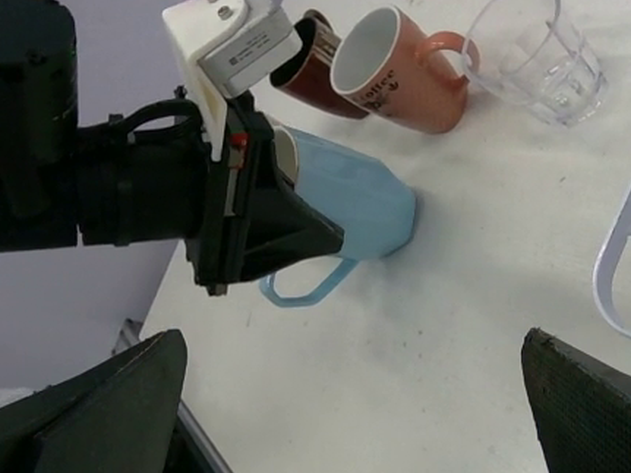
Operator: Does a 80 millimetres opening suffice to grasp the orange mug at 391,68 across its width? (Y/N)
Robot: Y.
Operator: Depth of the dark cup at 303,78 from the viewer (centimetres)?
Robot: The camera is 47 centimetres from the dark cup at 303,78.
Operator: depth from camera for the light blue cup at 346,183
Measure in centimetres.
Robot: About 37 centimetres from the camera.
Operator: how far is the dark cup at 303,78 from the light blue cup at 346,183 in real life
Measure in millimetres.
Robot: Best guess: 150 millimetres.
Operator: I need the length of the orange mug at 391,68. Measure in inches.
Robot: I'd put the orange mug at 391,68 at 4 inches.
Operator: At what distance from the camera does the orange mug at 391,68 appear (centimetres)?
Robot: The depth is 37 centimetres.
